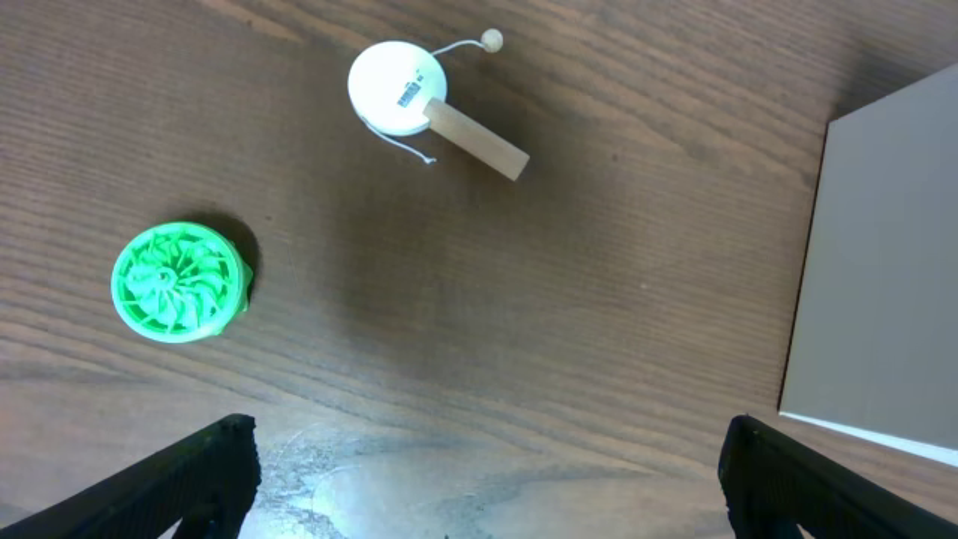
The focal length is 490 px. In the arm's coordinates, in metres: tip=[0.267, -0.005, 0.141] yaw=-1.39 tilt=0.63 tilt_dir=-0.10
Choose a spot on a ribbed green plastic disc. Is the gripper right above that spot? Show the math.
Ribbed green plastic disc: at (181, 271)
Spot straight below the gripper: (420, 382)
Gap right in the picture ≈ -0.104 m
Gap up in the picture ≈ 0.048 m
Picture right, in the arm's axes = (cos(yaw), sin(yaw)) = (cos(-1.39), sin(-1.39)) = (0.180, -0.984)
Picture up, in the arm's axes = (-sin(yaw), cos(yaw)) = (0.984, 0.180)
Move = gap right × picture right + gap up × picture up = -0.104 × (0.180, -0.984) + 0.048 × (0.984, 0.180) = (0.029, 0.111) m
Target = tip + move = (0.267, -0.005) + (0.029, 0.111) = (0.296, 0.106) m
Distance to move = √(0.029² + 0.111²) = 0.115 m
Lined up (within 0.02 m)? 0.115 ≥ 0.02, so no
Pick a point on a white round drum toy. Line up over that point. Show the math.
White round drum toy: at (397, 77)
Spot straight below the gripper: (420, 382)
Gap right in the picture ≈ -0.016 m
Gap up in the picture ≈ 0.152 m
Picture right, in the arm's axes = (cos(yaw), sin(yaw)) = (cos(-1.39), sin(-1.39)) = (0.180, -0.984)
Picture up, in the arm's axes = (-sin(yaw), cos(yaw)) = (0.984, 0.180)
Move = gap right × picture right + gap up × picture up = -0.016 × (0.180, -0.984) + 0.152 × (0.984, 0.180) = (0.147, 0.043) m
Target = tip + move = (0.267, -0.005) + (0.147, 0.043) = (0.414, 0.038) m
Distance to move = √(0.147² + 0.043²) = 0.153 m
Lined up before moving (within 0.02 m)? 0.153 ≥ 0.02, so no
